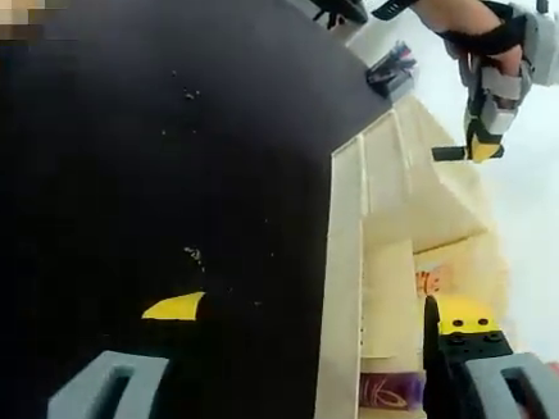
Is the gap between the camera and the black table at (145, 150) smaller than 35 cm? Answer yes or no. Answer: Yes.
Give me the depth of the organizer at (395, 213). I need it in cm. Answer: Around 26 cm.
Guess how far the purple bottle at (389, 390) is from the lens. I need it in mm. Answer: 192 mm from the camera.
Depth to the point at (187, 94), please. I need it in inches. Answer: The depth is 11 in.
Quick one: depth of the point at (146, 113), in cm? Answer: I'd say 23 cm.
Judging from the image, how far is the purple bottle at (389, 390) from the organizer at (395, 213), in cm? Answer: Around 18 cm.
